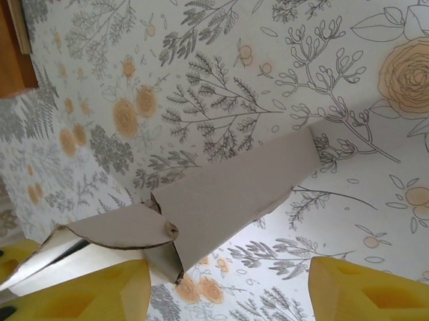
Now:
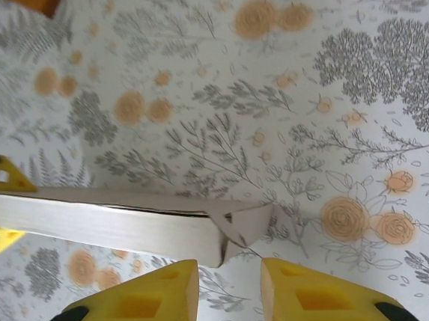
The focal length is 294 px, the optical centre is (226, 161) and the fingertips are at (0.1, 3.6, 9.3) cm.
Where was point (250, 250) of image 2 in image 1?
[318, 192]
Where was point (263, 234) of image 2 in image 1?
[321, 165]
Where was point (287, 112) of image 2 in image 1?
out of view
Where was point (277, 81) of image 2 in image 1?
out of view
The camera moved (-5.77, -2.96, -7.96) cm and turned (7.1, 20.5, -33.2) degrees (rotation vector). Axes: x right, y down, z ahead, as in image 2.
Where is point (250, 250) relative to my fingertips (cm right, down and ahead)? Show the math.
In image 1: (318, 192)
Lens distortion: small
With the camera's turn undone = (318, 192) rotated by (-7.1, -20.5, 33.2) degrees = (175, 242)
Disparity in x = 175 − 250 = -75 px
Pixels from centre = 175 − 226 = -51 px
Depth = (focal length × move right − pixels from centre × move ahead) / disparity = (294 × (-5.77) − (-51) × (-7.96)) / (-75) = (-1696.38 − 405.96) / (-75) = -2102.34 / (-75) = 28.0 cm
Right of the camera = (x − centre x) × depth / focal length = (250 − 226) × 28.0 / 294 = 2.3 cm
Down from the camera = (y − centre y) × depth / focal length = (250 − 161) × 28.0 / 294 = 8.5 cm
Offset = (right, down, depth) − fingertips = (2.3, 8.5, 28.0) − (0.1, 3.6, 9.3) = (2.2, 4.9, 18.7) cm
Would closing now pinch that exact spot? no
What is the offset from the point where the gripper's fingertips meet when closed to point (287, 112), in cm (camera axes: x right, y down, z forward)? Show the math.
In image 1: out of view, so can't triangulate
Depth ≈ 28.5 cm
Right of the camera = (x − centre x) × depth / focal length = (287 − 226) × 28.5 / 294 = 5.9 cm
Down from the camera = (y − centre y) × depth / focal length = (112 − 161) × 28.5 / 294 = -4.8 cm
Offset = (right, down, depth) − fingertips = (5.9, -4.8, 28.5) − (0.1, 3.6, 9.3) = (5.8, -8.4, 19.2) cm
Would closing now pinch that exact spot? no
